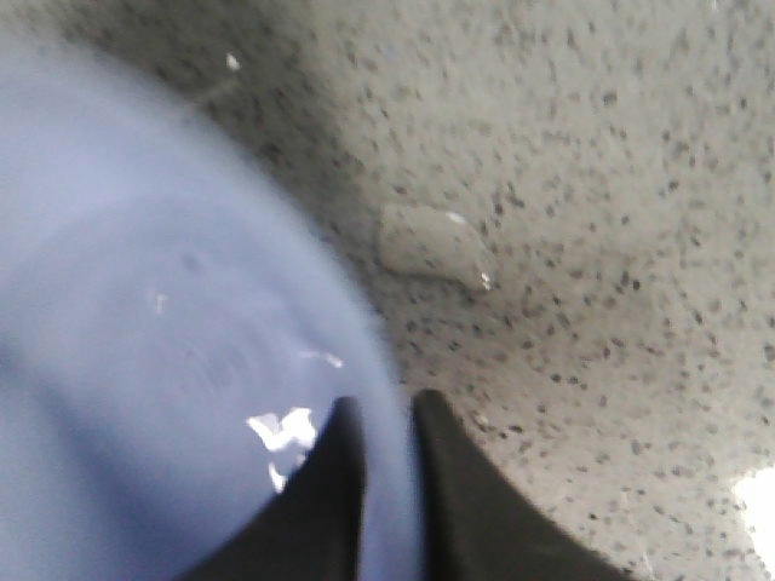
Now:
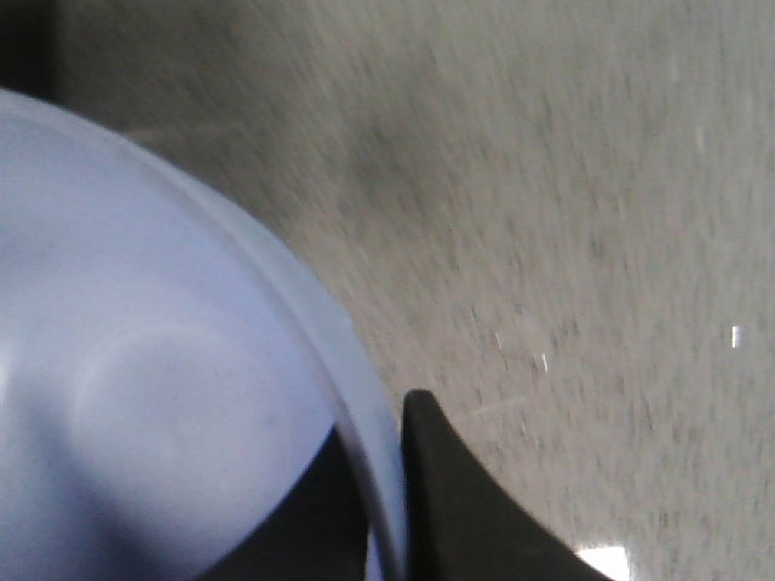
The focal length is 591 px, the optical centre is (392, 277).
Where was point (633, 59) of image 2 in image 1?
out of view
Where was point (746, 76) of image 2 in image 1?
out of view
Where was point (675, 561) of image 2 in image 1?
out of view
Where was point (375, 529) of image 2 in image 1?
on the gripper
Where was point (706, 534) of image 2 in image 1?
out of view
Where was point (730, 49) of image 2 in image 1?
out of view
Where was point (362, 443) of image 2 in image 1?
on the gripper
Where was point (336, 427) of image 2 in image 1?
on the gripper
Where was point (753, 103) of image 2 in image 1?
out of view
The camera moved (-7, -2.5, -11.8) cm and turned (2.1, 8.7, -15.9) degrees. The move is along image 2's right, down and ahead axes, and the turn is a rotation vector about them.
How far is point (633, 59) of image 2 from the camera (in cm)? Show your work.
Match in image 1: out of view, so can't triangulate
Depth by eye ~ 27.5 cm
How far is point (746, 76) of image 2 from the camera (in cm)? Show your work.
Match in image 1: out of view, so can't triangulate
Depth by eye ~ 27.2 cm
